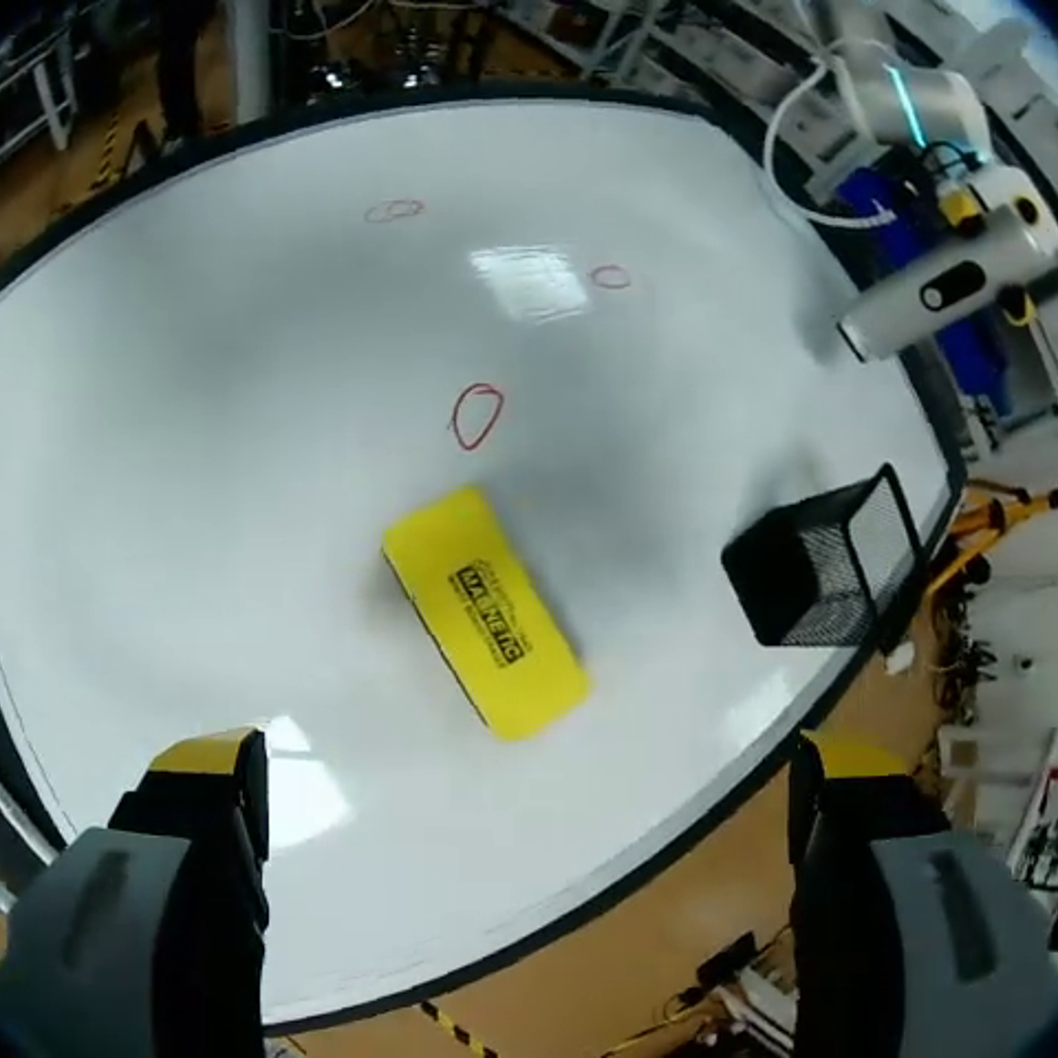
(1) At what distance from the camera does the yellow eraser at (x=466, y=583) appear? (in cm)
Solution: 19 centimeters.
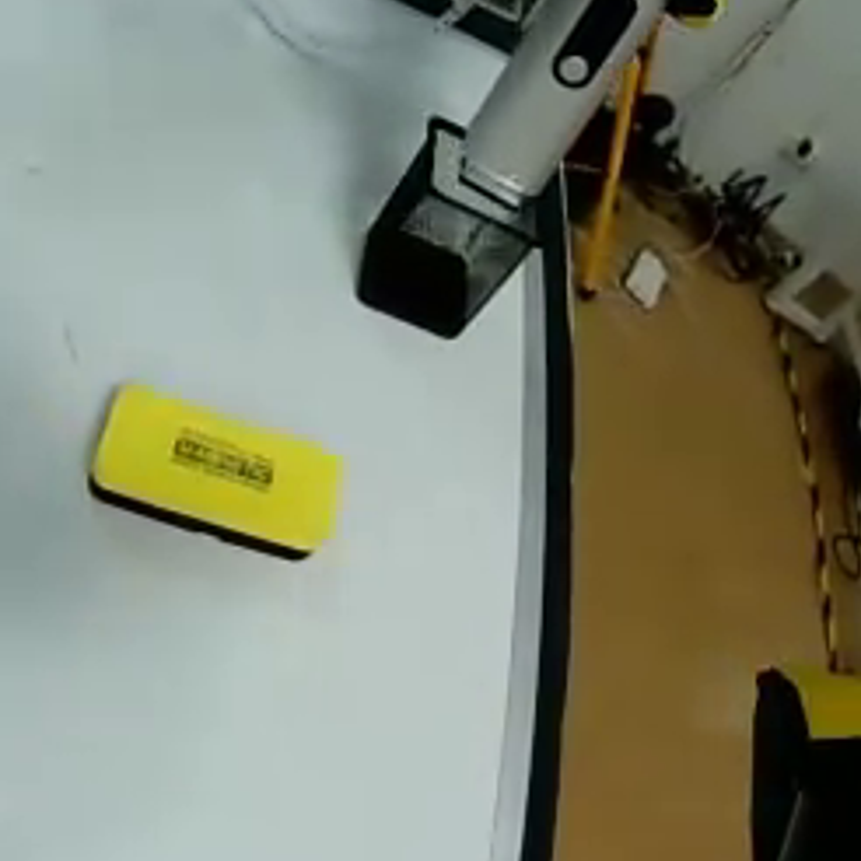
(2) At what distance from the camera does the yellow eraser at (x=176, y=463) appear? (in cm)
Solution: 32 centimeters.
